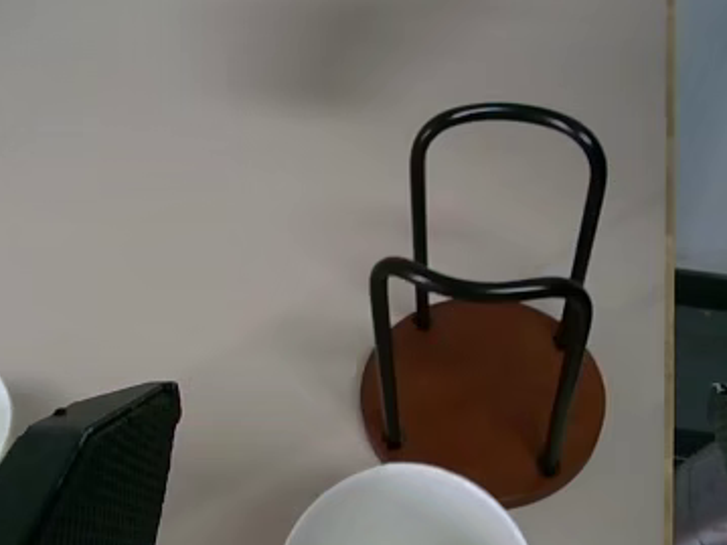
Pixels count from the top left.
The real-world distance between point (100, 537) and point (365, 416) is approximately 27.1 centimeters.
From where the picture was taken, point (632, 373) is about 35.2 centimeters away.
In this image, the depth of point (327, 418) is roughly 34.8 centimeters.
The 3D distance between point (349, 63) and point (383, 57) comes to 2.2 centimeters.
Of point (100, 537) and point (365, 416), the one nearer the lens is point (100, 537).
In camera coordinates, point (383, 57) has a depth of 51.9 centimeters.
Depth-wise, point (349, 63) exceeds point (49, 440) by 44.5 centimeters.
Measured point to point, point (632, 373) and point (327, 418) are 13.6 centimeters apart.
